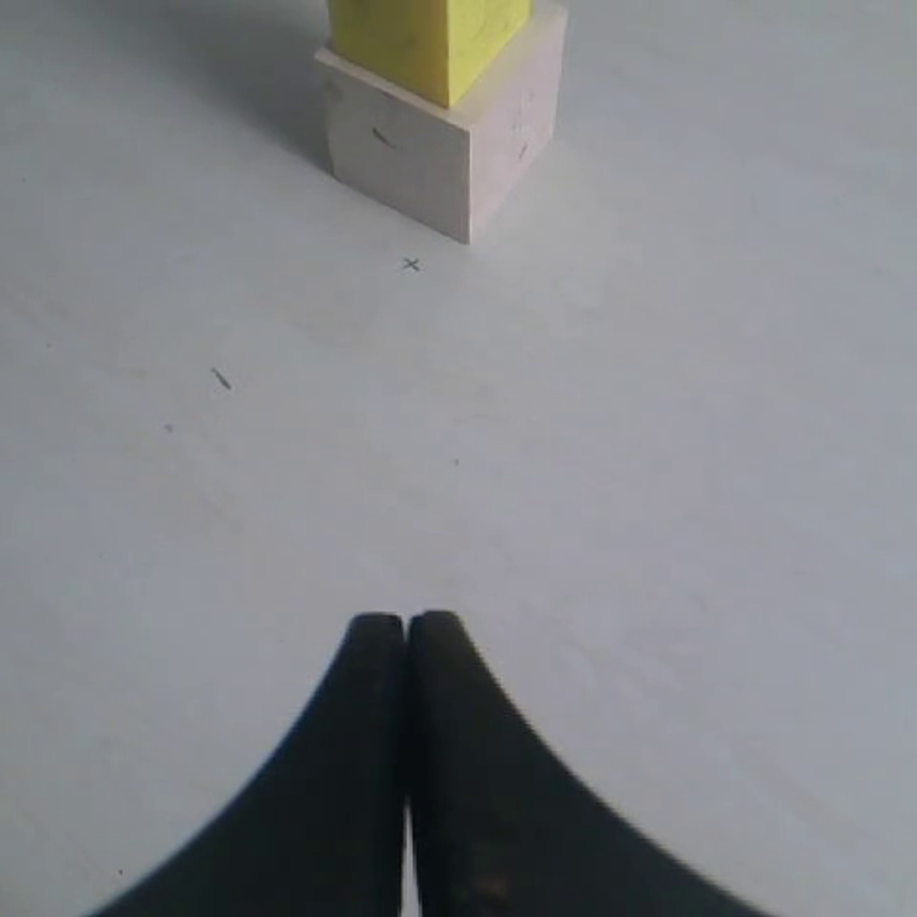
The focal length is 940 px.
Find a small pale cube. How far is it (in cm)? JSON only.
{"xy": [428, 161], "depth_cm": 41.9}
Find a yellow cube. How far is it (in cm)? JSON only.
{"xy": [428, 46], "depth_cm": 36.6}
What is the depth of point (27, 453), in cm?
42.8
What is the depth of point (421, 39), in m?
0.366
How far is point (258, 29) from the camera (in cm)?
52.9
